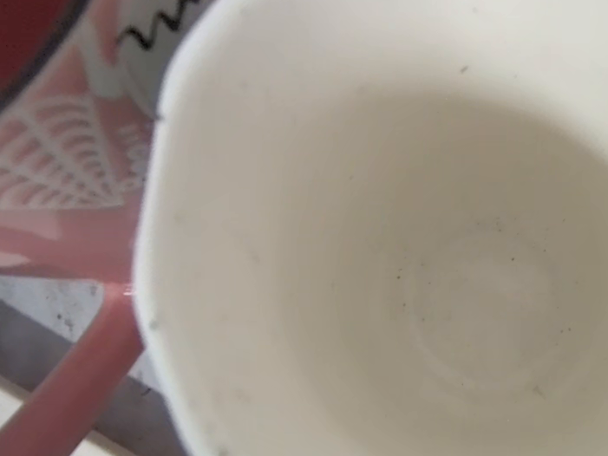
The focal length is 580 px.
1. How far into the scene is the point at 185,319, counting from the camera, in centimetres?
Around 7.4 centimetres
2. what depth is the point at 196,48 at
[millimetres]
Around 77 millimetres
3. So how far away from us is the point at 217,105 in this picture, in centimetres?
Around 8.0 centimetres
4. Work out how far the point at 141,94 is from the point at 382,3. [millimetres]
Around 36 millimetres
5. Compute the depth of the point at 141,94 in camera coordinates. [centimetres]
Around 9.3 centimetres
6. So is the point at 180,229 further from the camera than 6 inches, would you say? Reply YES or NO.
NO
